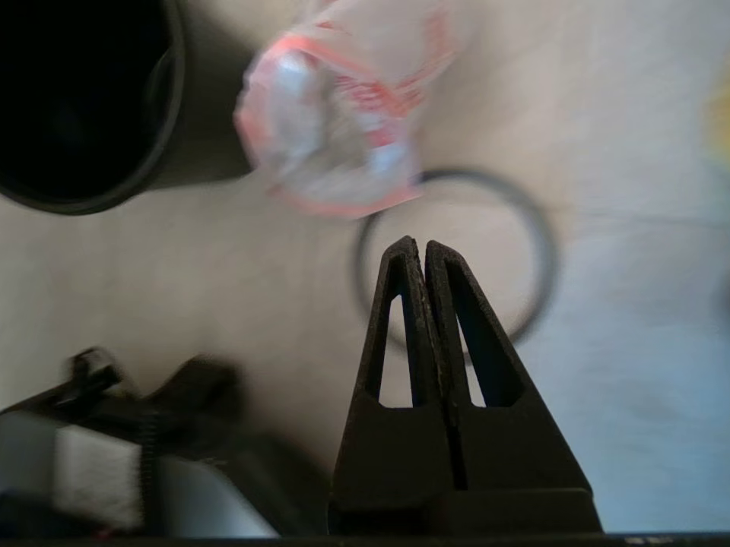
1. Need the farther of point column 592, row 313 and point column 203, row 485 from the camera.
Of point column 592, row 313 and point column 203, row 485, the one with the larger depth is point column 592, row 313.
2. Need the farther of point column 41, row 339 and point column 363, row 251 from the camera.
Of point column 41, row 339 and point column 363, row 251, the one with the larger depth is point column 41, row 339.
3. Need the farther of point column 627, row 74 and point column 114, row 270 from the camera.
Of point column 627, row 74 and point column 114, row 270, the one with the larger depth is point column 114, row 270.
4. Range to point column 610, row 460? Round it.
The distance from the camera to point column 610, row 460 is 62 centimetres.
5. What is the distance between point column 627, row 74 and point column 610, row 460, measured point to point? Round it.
The segment joining point column 627, row 74 and point column 610, row 460 has a length of 49 centimetres.
